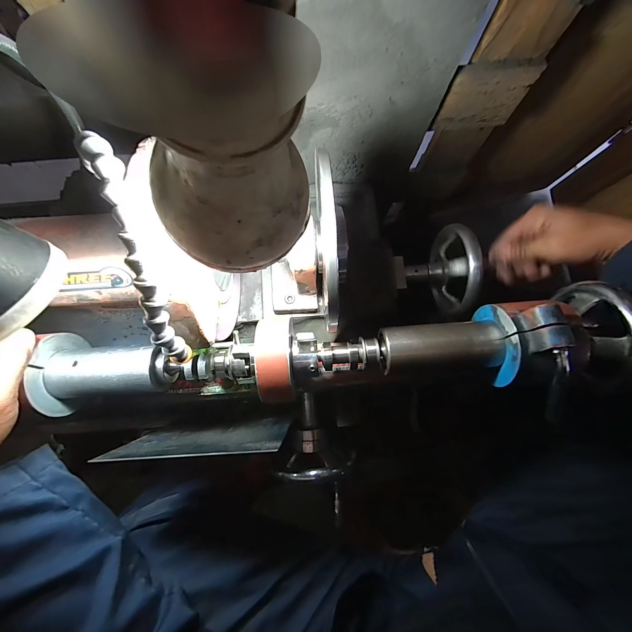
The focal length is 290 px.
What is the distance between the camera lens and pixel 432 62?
0.363 meters

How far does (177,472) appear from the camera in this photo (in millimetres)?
516

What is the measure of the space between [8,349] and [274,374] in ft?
0.714

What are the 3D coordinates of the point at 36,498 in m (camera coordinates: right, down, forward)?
(-0.235, 0.154, 0.241)

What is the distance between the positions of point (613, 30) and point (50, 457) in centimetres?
110.2

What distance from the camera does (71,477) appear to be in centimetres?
28.2

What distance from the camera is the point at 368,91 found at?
39.5 centimetres

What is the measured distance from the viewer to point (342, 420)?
377mm

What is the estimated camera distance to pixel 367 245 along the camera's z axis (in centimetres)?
44.7

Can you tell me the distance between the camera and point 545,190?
3.592 ft

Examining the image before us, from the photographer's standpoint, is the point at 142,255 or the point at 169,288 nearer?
the point at 142,255

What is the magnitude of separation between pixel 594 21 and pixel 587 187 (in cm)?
68.0

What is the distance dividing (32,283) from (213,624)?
0.374m

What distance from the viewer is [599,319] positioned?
0.327m

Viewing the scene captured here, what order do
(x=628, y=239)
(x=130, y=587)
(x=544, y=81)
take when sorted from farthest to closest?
1. (x=544, y=81)
2. (x=628, y=239)
3. (x=130, y=587)

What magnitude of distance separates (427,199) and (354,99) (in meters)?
0.373

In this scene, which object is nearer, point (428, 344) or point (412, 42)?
point (428, 344)

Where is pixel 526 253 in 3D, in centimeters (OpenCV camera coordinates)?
(25.5, -7.6, 34.5)

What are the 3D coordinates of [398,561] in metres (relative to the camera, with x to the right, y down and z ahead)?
(0.118, 0.351, 0.407)

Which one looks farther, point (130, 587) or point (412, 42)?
point (412, 42)

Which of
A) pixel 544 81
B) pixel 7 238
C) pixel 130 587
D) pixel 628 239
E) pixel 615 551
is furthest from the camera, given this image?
pixel 544 81

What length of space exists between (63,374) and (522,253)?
511 millimetres

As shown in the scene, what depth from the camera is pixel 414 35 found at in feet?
1.082
